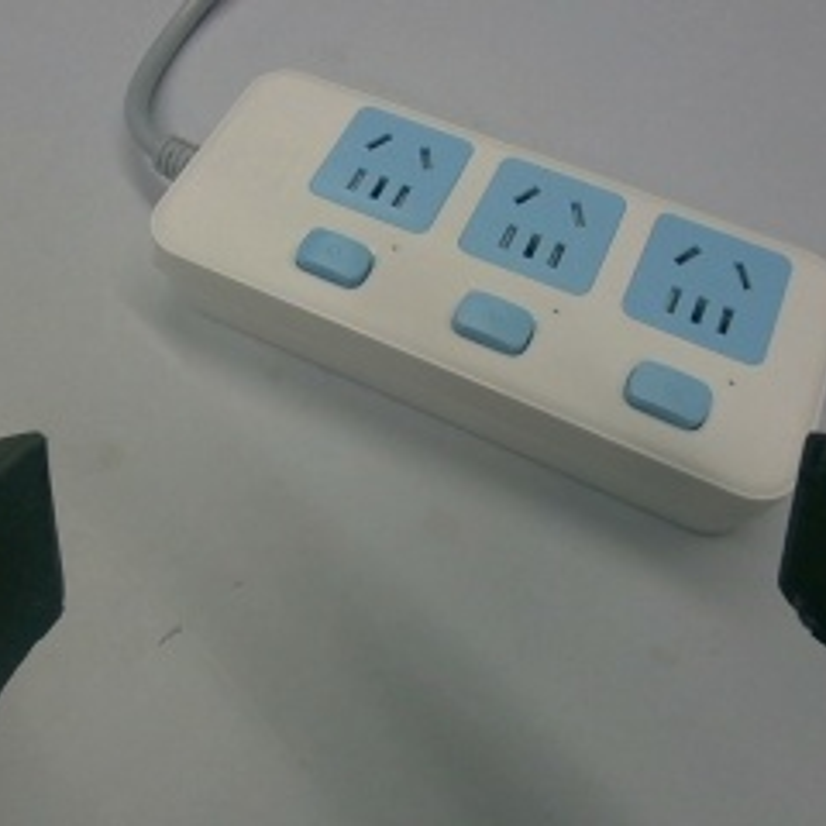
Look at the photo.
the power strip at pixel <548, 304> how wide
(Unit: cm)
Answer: 7.2
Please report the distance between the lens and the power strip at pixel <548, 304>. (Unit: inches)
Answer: 7.0
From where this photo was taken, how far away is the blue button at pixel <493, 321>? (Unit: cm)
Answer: 17.2
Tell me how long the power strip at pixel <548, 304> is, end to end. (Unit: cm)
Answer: 16.4
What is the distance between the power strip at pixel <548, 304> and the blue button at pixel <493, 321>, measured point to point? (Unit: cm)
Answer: 1.5
